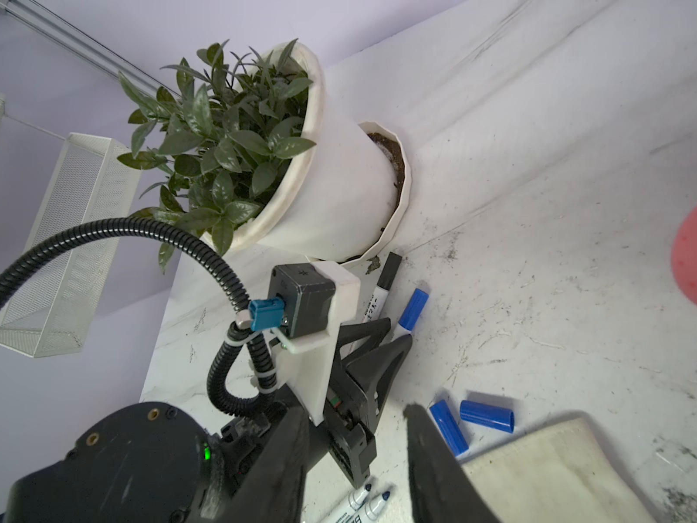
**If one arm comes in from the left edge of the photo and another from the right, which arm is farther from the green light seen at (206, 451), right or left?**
Right.

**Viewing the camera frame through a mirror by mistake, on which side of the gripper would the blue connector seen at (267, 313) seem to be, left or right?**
Right.

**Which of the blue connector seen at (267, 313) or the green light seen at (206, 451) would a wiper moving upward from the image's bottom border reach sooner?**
The green light.

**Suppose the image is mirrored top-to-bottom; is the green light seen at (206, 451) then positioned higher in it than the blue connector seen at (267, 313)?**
Yes.

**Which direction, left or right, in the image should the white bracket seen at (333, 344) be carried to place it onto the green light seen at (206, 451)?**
Left.

